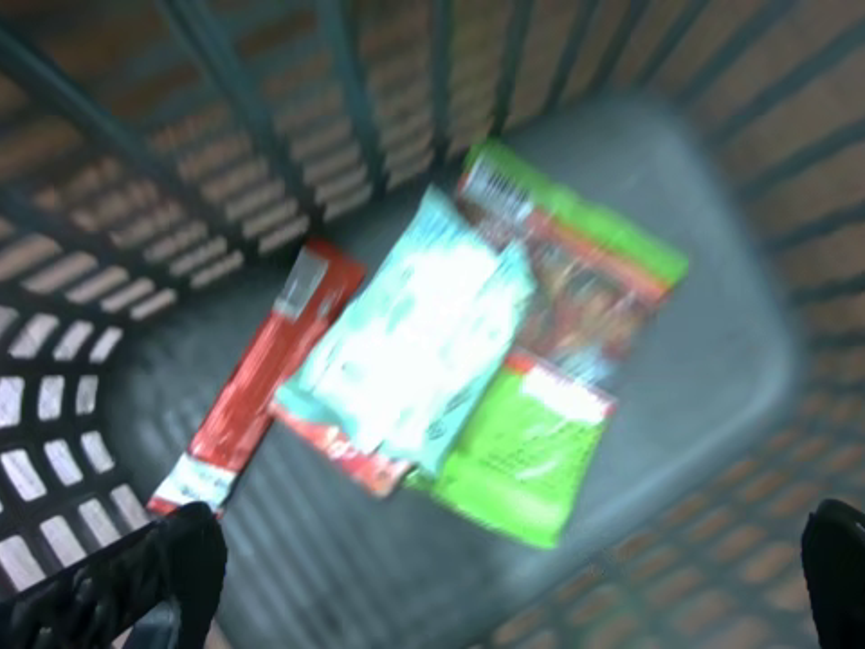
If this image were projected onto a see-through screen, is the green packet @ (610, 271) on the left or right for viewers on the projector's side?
right
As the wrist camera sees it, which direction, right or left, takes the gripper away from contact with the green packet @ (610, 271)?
left
